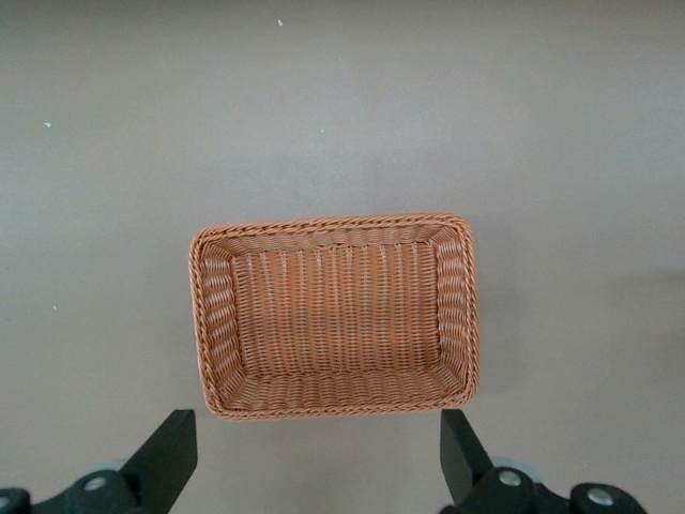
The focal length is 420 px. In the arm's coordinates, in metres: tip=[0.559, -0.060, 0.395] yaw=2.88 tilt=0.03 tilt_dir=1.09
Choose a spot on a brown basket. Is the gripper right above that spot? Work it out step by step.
Brown basket: at (329, 316)
Going straight down, the gripper lands at: (340, 273)
Error right in the image ≈ -0.016 m
Error up in the image ≈ -0.058 m
Image right, in the arm's axes = (cos(yaw), sin(yaw)) = (cos(2.88), sin(2.88)) = (-0.966, 0.259)
Image up, in the arm's axes = (-sin(yaw), cos(yaw)) = (-0.259, -0.966)
Move = error right × image right + error up × image up = -0.016 × (-0.966, 0.259) + (-0.058) × (-0.259, -0.966) = (0.030, 0.052) m
New position = tip + move = (0.559, -0.060) + (0.030, 0.052) = (0.589, -0.008) m
Length of the move = √(0.030² + 0.052²) = 0.060 m
Lined up (within 0.02 m)? 0.060 ≥ 0.02, so no
